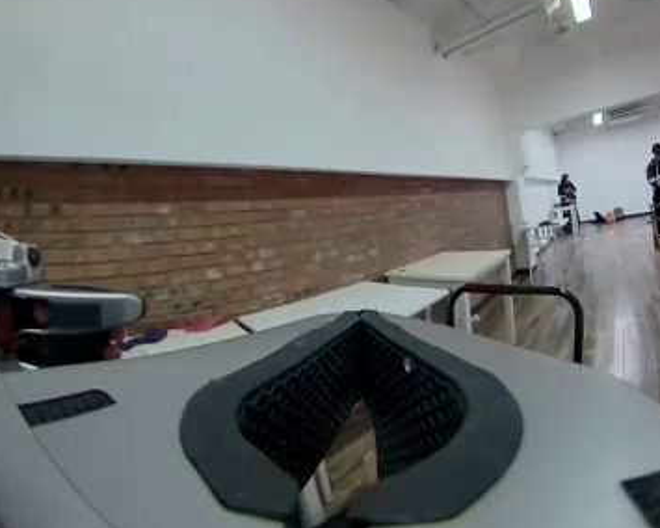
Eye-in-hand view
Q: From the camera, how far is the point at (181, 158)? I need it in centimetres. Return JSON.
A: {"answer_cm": 98.6}
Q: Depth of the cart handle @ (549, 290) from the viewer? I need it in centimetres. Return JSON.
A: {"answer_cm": 79.6}
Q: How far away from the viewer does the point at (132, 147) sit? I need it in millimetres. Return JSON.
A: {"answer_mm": 874}
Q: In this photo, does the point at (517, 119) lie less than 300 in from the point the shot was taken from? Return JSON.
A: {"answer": true}
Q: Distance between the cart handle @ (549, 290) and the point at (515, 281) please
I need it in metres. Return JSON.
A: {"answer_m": 2.982}
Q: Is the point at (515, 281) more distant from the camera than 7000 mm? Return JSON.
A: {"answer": false}
